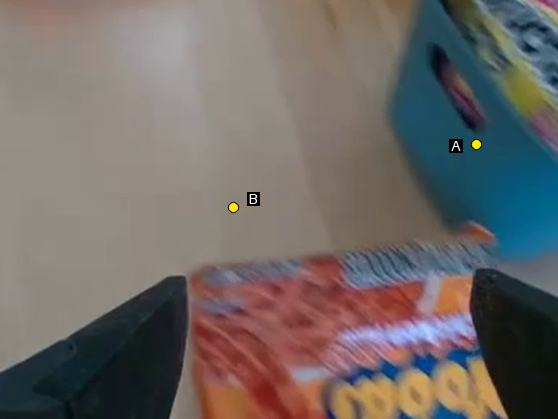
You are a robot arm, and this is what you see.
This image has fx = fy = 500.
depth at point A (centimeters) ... 20.5
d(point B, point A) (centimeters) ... 10.7
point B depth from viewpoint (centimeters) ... 22.7
